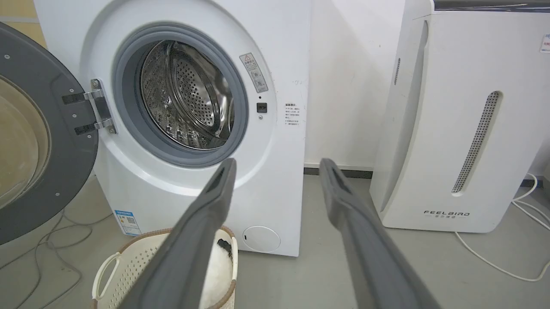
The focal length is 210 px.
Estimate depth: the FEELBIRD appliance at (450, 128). 21.1 inches or so.
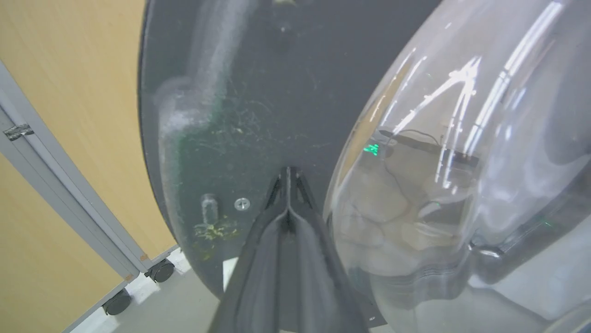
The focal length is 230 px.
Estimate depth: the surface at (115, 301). 22.0 inches or so.
